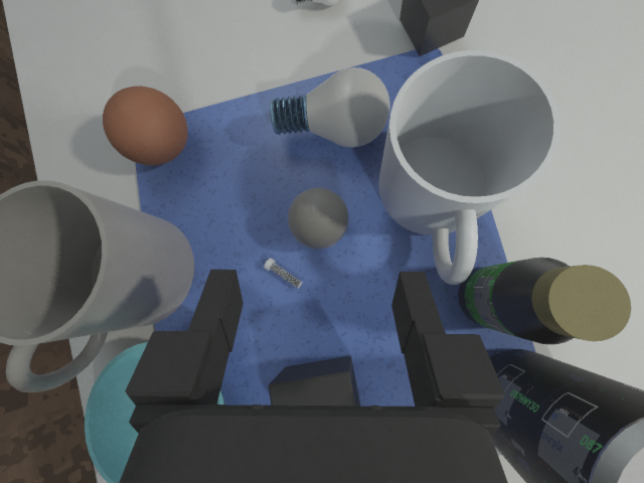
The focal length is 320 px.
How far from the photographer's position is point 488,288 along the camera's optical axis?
177mm

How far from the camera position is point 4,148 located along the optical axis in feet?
1.948

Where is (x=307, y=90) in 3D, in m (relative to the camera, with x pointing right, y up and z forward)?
(-0.012, 0.125, 0.267)

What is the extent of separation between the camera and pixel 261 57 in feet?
0.915

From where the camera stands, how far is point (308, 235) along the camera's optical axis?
0.211m

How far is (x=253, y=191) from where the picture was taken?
10.20 inches

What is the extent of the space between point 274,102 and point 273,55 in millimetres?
77

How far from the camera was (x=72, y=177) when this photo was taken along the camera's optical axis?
0.927 feet

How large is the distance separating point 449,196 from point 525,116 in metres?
0.069

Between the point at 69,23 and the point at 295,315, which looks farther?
the point at 69,23

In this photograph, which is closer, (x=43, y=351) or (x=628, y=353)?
(x=628, y=353)

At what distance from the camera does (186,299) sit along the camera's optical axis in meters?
0.252

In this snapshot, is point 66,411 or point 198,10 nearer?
point 198,10

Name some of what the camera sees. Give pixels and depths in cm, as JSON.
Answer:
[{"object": "bottle", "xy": [546, 301], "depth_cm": 13.2}, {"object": "can", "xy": [567, 422], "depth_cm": 12.6}, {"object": "bolt", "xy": [282, 273], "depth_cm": 23.9}, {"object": "mug", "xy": [465, 148], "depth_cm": 24.1}, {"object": "bulb", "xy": [337, 109], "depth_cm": 21.0}, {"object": "ball", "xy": [318, 218], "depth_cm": 20.6}]

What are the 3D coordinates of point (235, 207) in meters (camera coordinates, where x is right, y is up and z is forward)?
(-0.069, 0.027, 0.259)

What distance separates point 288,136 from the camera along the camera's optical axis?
263 mm

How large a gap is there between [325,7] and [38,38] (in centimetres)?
27.5

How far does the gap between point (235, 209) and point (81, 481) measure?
0.575m
